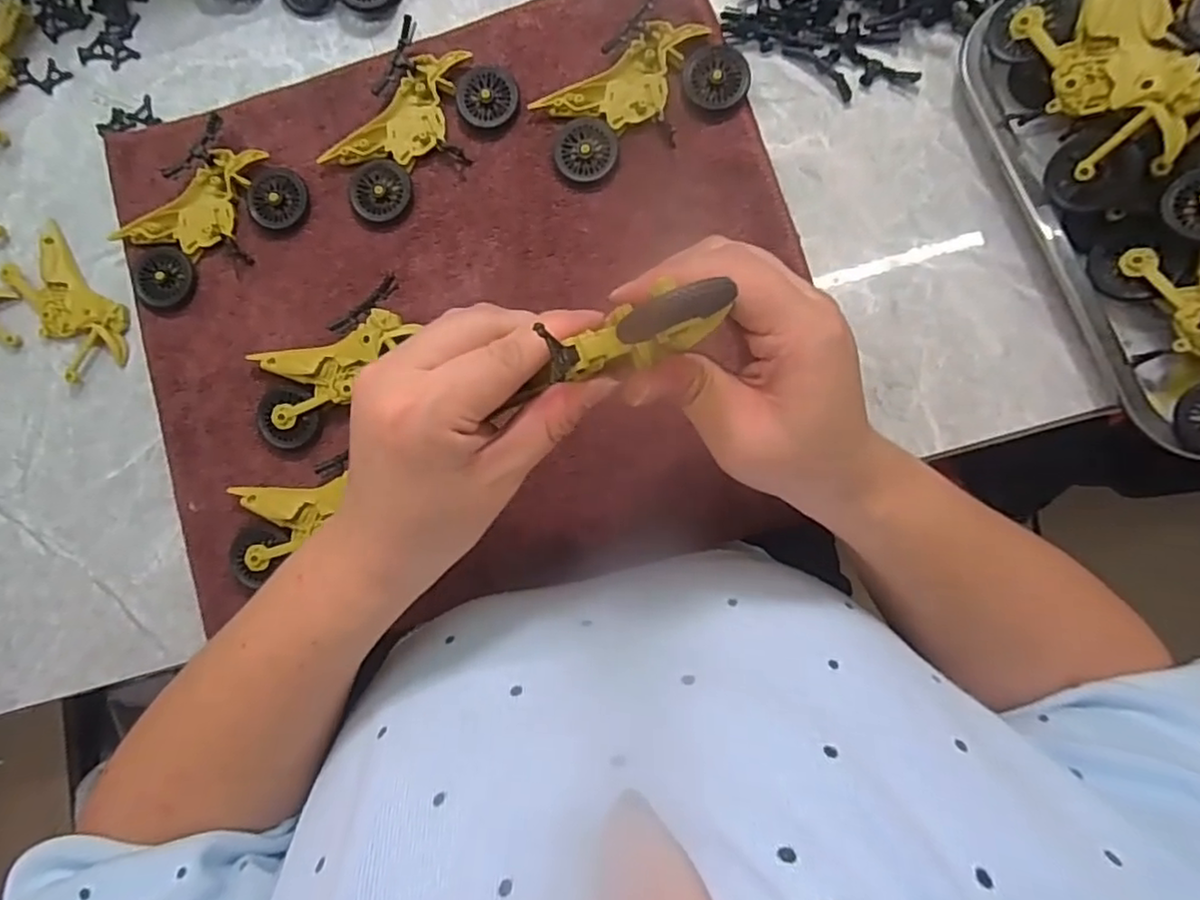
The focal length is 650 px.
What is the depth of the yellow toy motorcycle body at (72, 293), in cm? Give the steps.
Endpoints: (40, 236), (124, 366)
Real span ≈ 9.7 cm
Span in pixels = √((124 − 40)² + (366 − 236)²) = 155 px
Distance = focal length × real span / span in pixels = 650 × 9.7 / 155 = 40.7 cm
